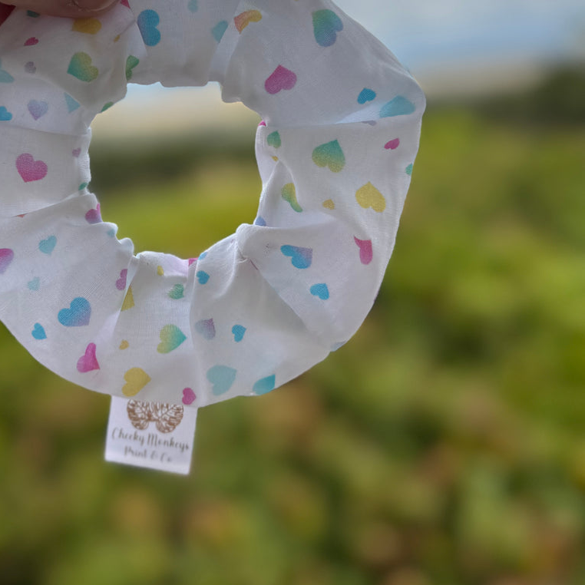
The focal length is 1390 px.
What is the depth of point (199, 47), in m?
0.349
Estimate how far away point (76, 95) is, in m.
0.350
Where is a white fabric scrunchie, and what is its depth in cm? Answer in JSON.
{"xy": [243, 272], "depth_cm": 35.0}
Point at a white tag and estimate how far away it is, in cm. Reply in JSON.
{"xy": [151, 434], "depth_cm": 36.3}
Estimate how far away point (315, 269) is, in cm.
34.5
